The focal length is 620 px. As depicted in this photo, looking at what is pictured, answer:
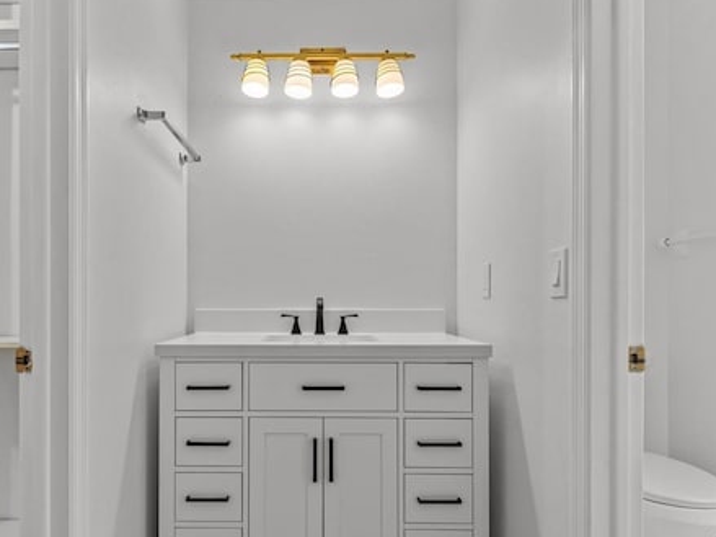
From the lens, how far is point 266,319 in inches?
103

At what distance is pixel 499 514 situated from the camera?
6.80 feet

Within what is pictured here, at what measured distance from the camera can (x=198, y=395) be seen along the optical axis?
192 centimetres

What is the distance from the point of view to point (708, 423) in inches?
98.8

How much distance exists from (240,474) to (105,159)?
102 centimetres

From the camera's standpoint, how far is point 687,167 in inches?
105

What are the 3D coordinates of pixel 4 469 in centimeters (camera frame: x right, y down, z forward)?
(-140, 79, 232)

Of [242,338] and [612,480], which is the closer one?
[612,480]

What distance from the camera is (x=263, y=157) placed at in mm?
2664

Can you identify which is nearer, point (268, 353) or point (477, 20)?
point (268, 353)

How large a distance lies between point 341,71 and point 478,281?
989 mm

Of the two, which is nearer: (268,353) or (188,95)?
(268,353)

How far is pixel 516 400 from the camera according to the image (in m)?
1.93

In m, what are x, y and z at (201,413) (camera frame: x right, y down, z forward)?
(-0.49, 0.46, 1.91)

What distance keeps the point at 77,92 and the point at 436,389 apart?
1314mm

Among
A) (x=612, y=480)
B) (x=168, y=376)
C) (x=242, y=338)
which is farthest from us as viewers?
(x=242, y=338)

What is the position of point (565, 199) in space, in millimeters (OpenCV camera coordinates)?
(473, -156, 1501)

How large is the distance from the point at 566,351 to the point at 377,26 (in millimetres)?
1816

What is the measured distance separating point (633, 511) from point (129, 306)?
140 cm

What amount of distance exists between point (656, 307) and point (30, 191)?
2.44m

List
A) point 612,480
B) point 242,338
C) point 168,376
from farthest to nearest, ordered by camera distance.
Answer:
point 242,338 > point 168,376 > point 612,480

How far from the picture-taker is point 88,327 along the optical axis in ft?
4.75

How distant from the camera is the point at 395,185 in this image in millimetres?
2709
